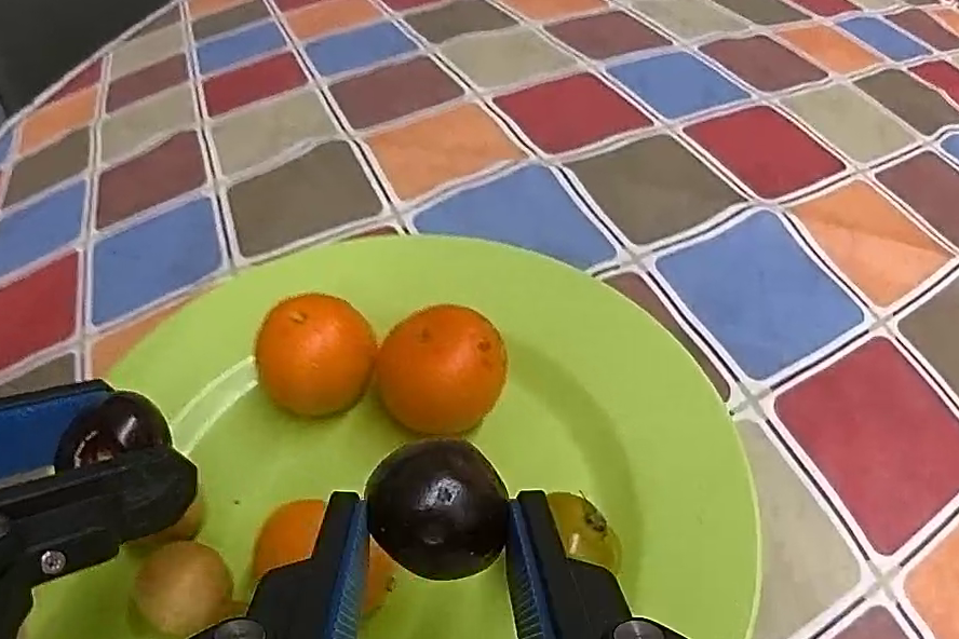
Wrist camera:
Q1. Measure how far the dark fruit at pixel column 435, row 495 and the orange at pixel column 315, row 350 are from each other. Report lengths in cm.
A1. 9.8

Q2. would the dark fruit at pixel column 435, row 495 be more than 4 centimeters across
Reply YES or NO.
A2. NO

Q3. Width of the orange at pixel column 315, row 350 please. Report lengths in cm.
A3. 3.9

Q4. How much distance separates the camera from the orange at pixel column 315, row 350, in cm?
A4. 20.2

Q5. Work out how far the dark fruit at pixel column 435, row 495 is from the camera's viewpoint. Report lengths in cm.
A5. 11.5

